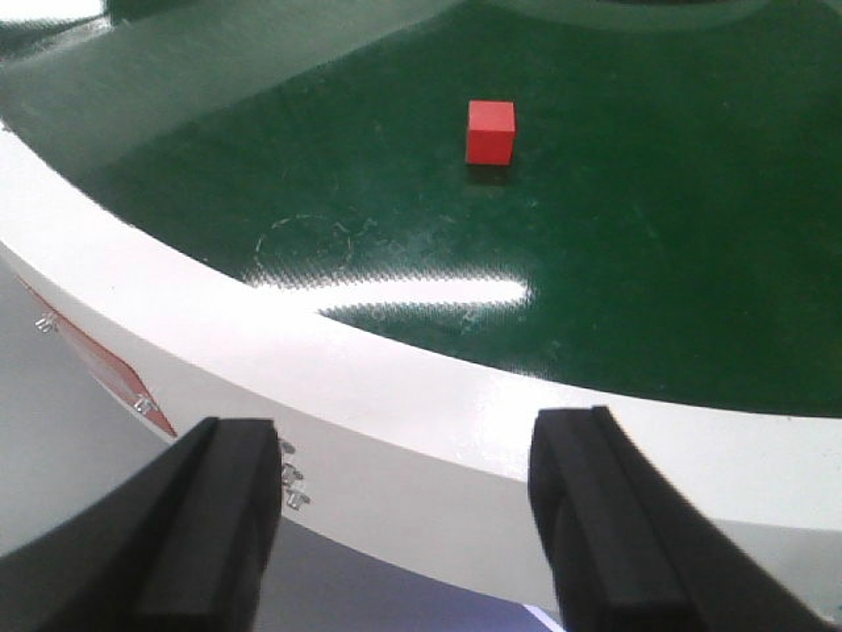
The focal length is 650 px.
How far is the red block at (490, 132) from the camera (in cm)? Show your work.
True size ≈ 4.8 cm
Opposite edges: (489, 163), (492, 101)
Apparent size = sqrt((492 - 489)^2 + (163 - 101)^2) = 62 px
Depth = focal length * true size / apparent size = 650 * 4.8 / 62 = 50.3 cm
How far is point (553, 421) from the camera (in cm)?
10.6
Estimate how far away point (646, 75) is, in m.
0.596
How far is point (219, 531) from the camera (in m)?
0.085
